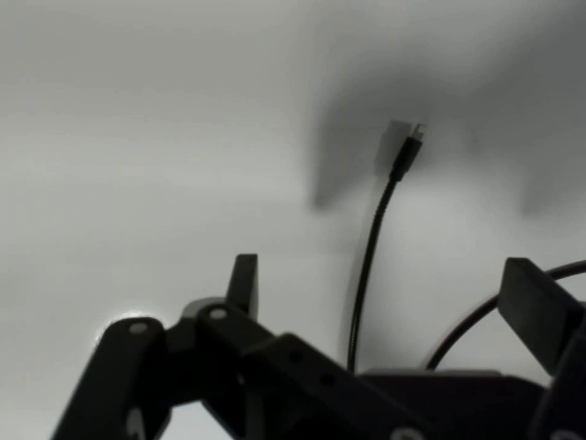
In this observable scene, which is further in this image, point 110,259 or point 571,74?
point 110,259

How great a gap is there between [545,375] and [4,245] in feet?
0.890

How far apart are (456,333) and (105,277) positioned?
17.2 centimetres

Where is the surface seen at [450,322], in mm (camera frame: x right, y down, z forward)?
(76, 49, 215)

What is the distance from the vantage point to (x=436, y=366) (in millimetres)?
219

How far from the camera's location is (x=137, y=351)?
0.326 ft

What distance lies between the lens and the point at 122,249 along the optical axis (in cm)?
21.7

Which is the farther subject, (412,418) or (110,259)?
(110,259)

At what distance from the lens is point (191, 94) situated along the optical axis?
0.204 metres

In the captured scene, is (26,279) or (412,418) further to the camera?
(26,279)

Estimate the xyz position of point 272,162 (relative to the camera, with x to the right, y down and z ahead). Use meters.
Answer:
(-0.009, -0.027, 0.206)

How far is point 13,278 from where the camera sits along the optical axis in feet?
0.732

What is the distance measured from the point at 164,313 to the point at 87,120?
0.098 meters

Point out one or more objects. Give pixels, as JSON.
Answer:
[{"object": "black charging cable", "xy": [370, 245]}]

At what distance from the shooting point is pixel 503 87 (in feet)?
0.639

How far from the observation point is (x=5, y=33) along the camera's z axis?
204 mm

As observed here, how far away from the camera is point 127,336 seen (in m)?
0.104

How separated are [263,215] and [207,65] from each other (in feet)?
0.235
